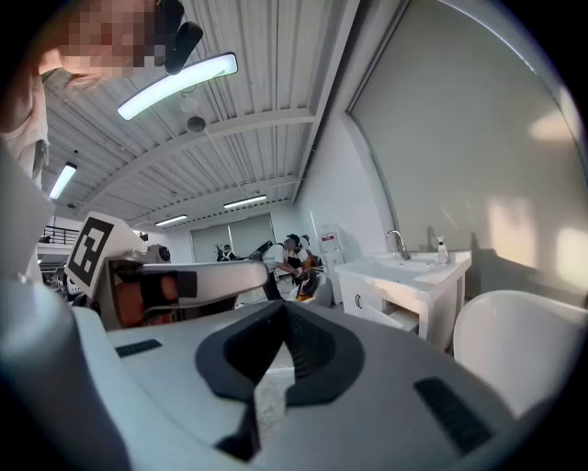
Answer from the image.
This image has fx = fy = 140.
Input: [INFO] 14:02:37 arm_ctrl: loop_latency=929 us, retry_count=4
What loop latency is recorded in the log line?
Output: 929 us
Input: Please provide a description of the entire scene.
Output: The photograph shows a bright, spacious interior with a corrugated ceiling and long light fixtures, viewed over a pale gripper with dark jaws. On the right are a white vanity with a sink and faucet and a white bathtub-like basin, while a device bearing a black-and-white square marker is on the left. A person is partly visible at the upper left, and other people can be seen in the background.
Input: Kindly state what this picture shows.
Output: The picture shows a wide-angle view past a gripper into a large white room containing a sink vanity, a tub-like white basin and several people.
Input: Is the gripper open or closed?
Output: The gripper's dark jaws appear to be slightly open, with a narrow gap between them.
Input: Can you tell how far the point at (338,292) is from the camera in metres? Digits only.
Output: 2.06
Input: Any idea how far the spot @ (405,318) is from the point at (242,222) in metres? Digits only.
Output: 4.41
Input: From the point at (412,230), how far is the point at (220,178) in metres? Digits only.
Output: 3.54
